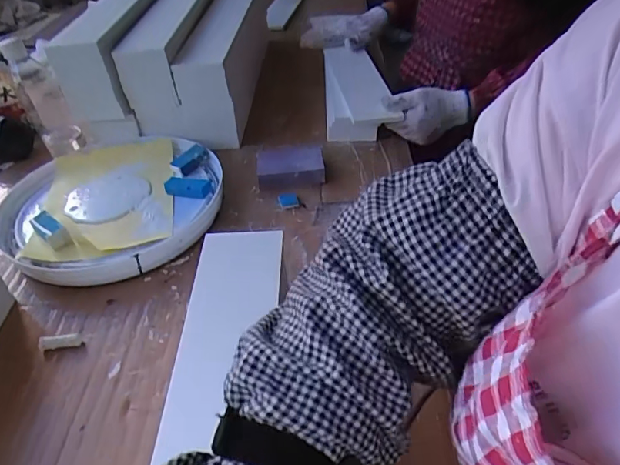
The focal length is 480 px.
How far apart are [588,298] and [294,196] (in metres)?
0.53

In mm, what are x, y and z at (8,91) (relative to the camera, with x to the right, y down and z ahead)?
(-550, -256, 859)

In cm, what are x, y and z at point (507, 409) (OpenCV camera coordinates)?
(7.3, 6.5, 18.1)

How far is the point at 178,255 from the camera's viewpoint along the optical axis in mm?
608

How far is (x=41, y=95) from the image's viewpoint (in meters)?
0.80

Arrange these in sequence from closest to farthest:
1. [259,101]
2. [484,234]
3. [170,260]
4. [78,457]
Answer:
[484,234] → [78,457] → [170,260] → [259,101]

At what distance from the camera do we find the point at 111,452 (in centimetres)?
43.3

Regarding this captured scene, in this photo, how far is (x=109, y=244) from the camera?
60.3 cm

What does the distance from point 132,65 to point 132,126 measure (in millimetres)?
102

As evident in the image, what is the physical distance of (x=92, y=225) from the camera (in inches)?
25.30

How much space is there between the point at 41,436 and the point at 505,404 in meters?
0.45

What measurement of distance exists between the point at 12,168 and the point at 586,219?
2.954 feet

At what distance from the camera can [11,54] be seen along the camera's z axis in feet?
2.33

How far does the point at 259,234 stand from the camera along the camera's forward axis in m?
0.50

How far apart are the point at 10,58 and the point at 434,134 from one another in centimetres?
67.9

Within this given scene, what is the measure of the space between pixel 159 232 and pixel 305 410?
441 mm

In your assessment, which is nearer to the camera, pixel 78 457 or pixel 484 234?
pixel 484 234

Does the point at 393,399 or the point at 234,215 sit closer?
the point at 393,399

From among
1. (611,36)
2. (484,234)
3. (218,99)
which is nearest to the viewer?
(611,36)

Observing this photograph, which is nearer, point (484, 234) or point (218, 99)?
point (484, 234)

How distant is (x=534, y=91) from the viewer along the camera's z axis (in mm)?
231

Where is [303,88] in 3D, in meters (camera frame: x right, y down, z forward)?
(-0.018, -0.355, 1.184)

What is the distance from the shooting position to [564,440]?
20.0cm
